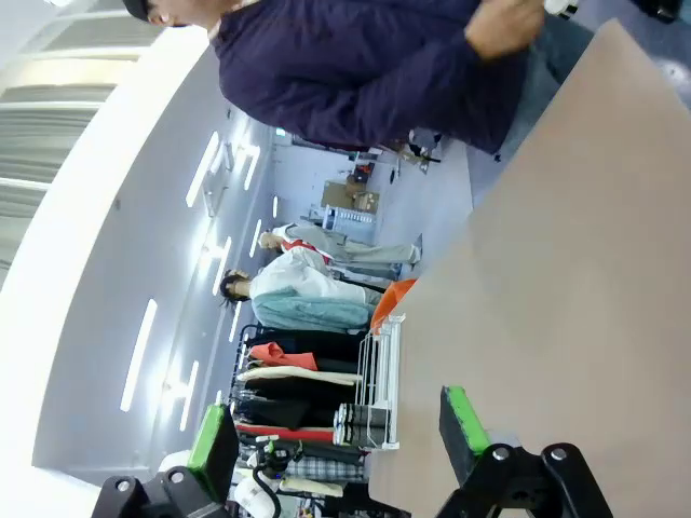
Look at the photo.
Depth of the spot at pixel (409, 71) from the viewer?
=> 23.9 in
